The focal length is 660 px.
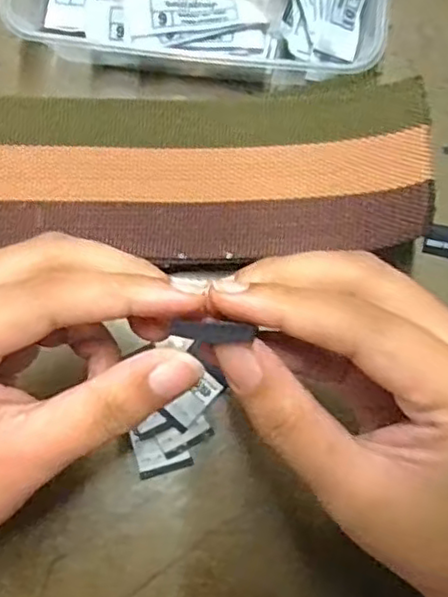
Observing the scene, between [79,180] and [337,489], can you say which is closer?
[337,489]

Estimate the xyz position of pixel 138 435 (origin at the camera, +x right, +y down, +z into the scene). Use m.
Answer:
(-0.038, 0.061, 0.290)

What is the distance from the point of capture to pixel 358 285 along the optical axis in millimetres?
190

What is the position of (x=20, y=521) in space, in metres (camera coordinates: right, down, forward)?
(-0.089, 0.097, 0.283)

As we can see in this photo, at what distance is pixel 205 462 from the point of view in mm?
290

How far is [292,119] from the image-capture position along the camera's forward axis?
11.98 inches

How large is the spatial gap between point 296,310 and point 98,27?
197 millimetres

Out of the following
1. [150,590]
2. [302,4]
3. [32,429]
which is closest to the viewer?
[32,429]

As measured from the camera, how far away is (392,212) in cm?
27.2

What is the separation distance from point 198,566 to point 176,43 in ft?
0.768

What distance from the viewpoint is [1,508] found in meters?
0.187

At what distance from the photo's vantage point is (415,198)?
269mm

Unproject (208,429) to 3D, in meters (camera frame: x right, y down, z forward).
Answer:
(-0.007, 0.058, 0.292)

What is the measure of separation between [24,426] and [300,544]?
0.155 metres

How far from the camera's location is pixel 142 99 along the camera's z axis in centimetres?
32.2

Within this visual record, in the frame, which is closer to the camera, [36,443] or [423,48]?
[36,443]

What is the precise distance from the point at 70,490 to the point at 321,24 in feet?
0.787

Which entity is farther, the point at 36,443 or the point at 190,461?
the point at 190,461

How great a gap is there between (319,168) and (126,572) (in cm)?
19.3

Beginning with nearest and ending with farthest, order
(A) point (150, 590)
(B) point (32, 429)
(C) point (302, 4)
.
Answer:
(B) point (32, 429) → (A) point (150, 590) → (C) point (302, 4)

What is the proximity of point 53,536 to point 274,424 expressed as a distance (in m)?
0.146

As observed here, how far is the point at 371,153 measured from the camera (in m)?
0.285

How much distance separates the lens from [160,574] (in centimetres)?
28.0
